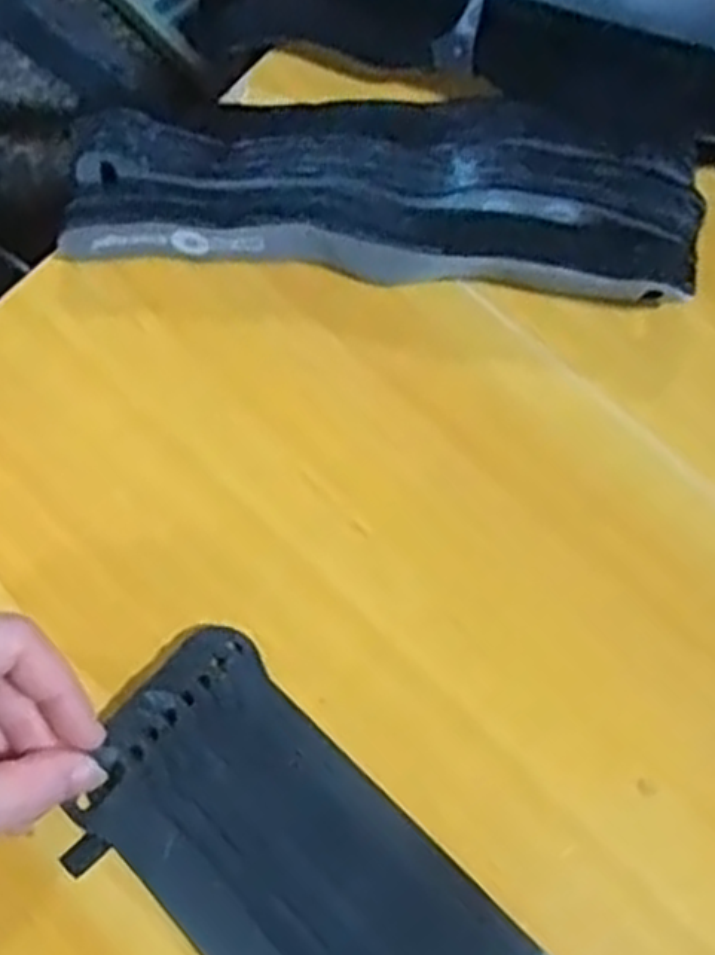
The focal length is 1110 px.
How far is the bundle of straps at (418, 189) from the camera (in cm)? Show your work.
Opposite edges: (74, 160), (702, 213)
Actual size ~ 20.7 cm
Size in pixels = sqrt((702 - 74)**2 + (213 - 160)**2) = 630 px
Depth = focal length * actual size / size in pixels = 1110 * 20.7 / 630 = 36.5 cm
